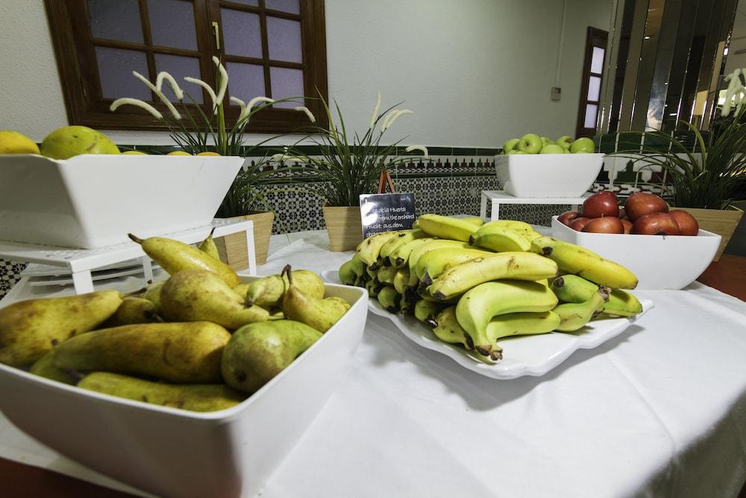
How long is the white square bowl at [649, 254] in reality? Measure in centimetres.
27.8 cm

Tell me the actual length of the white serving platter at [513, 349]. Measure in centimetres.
38.0 cm

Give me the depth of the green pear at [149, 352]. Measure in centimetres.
29.8 cm

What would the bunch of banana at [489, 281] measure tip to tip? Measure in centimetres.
38.1 cm

